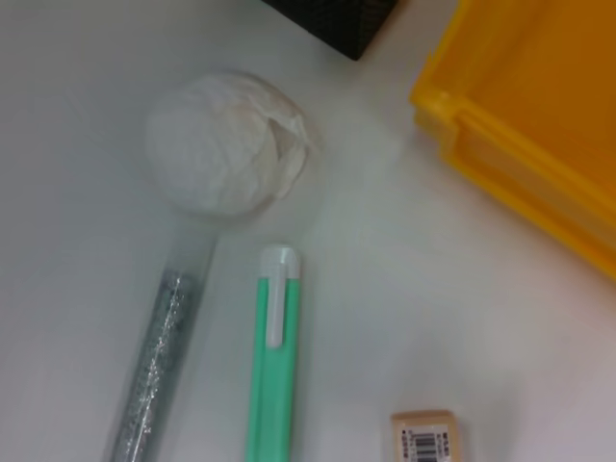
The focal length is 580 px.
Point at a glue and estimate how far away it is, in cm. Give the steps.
Location: (272, 356)
Endpoints: (254, 353), (296, 355)
Apparent size = sqrt((296 - 254)^2 + (355 - 353)^2) = 42 px
Actual size ≈ 1.5 cm
Depth = focal length * actual size / apparent size = 580 * 1.5 / 42 = 20.7 cm
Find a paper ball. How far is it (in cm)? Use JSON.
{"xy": [226, 144], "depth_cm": 20.6}
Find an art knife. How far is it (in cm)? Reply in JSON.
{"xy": [273, 385], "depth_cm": 21.0}
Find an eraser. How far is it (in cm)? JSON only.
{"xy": [424, 437], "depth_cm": 20.4}
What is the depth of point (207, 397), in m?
0.219
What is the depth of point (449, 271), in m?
0.221
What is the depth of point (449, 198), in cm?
22.5
